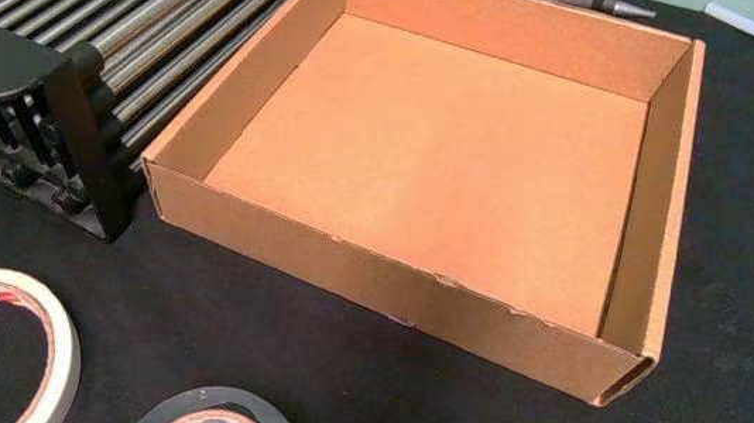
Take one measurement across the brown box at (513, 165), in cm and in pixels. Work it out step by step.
Physical span ≈ 20.1 cm
Opposite edges: (241, 49), (677, 236)
Apparent span = sqrt((677 - 241)^2 + (236 - 49)^2) = 474 px
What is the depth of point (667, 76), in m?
0.293
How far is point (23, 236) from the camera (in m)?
0.251
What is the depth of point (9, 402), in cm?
20.5
